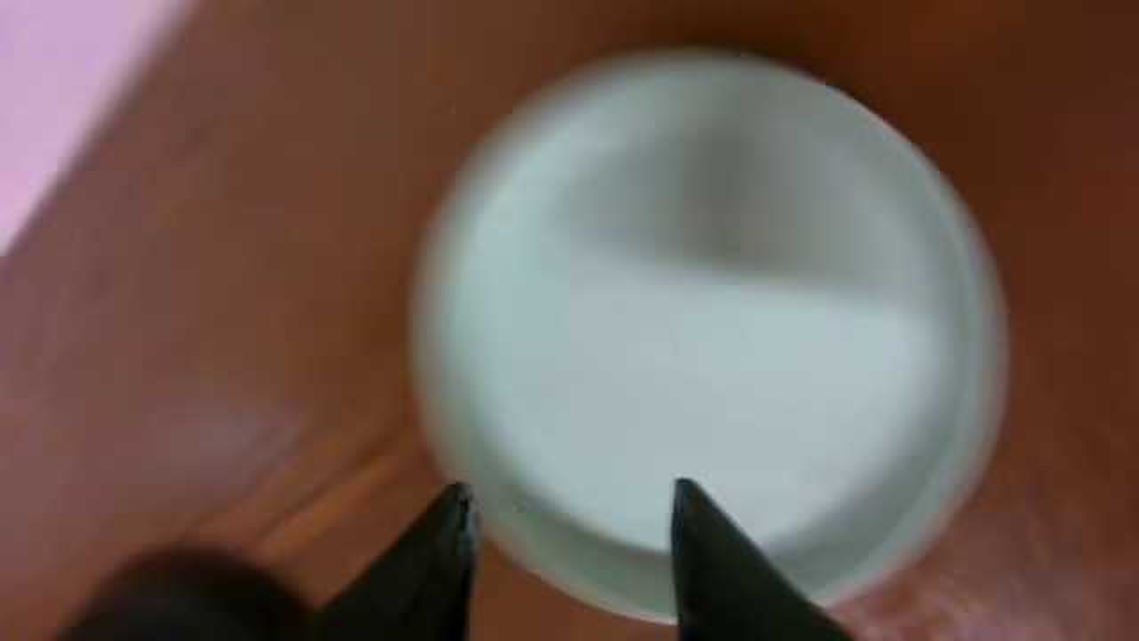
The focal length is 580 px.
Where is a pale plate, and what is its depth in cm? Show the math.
Location: (714, 305)
Endpoints: (416, 368), (1000, 297)
Apparent size = sqrt((1000 - 416)^2 + (368 - 297)^2) = 588 px
Real size ≈ 22.9 cm
Distance from the camera = focal length * real size / apparent size = 580 * 22.9 / 588 = 22.6 cm
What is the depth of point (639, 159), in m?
0.227
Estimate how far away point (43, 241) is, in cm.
42.7
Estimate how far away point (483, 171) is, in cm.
24.3
